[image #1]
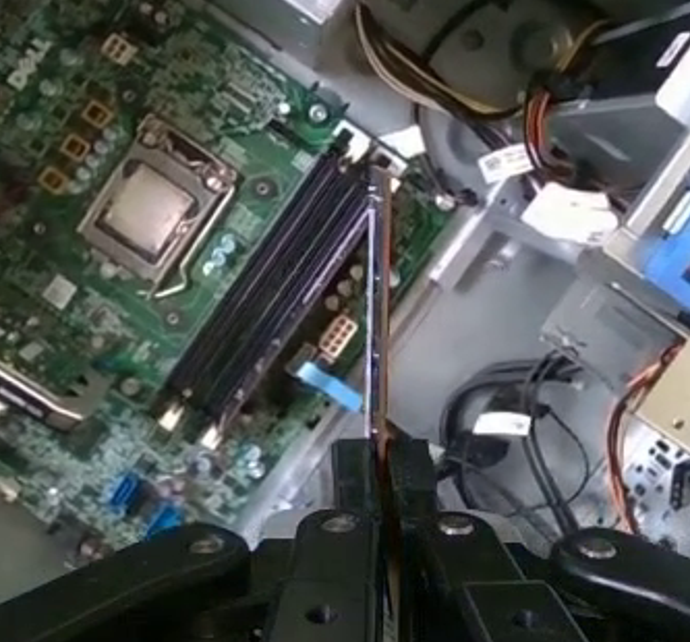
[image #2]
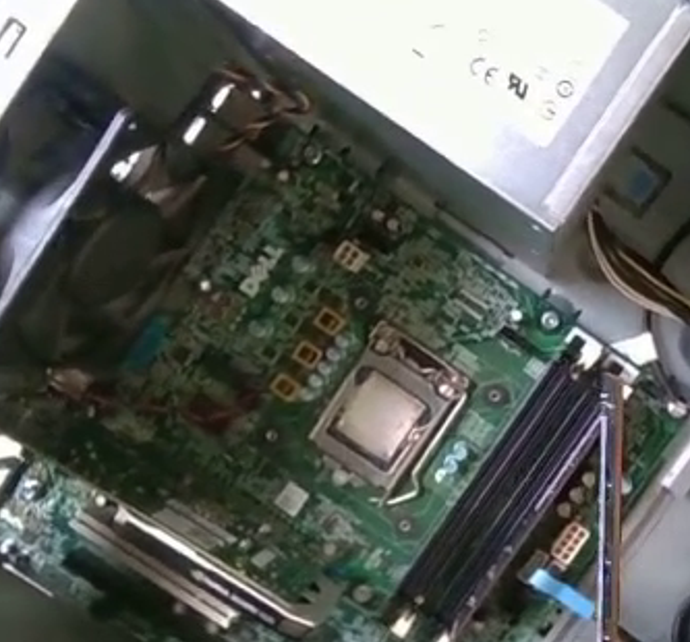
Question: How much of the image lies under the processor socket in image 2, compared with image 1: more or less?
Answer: Less.

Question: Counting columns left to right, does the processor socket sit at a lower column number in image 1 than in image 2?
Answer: Yes.

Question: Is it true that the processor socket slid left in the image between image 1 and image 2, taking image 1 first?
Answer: No.

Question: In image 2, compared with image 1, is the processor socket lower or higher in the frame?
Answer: Lower.

